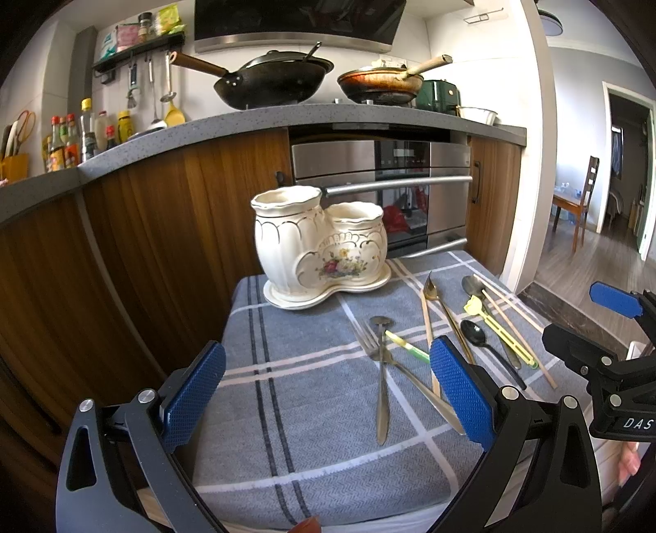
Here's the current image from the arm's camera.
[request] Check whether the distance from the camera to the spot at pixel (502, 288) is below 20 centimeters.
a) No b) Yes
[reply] a
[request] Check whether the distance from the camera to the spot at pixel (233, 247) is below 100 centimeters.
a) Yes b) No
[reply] a
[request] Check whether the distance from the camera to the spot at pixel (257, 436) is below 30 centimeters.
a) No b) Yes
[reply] b
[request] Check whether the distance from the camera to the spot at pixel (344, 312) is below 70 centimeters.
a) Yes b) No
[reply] a
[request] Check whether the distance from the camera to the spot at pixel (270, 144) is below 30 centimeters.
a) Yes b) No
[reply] b
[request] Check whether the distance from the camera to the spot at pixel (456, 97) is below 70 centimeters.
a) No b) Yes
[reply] a
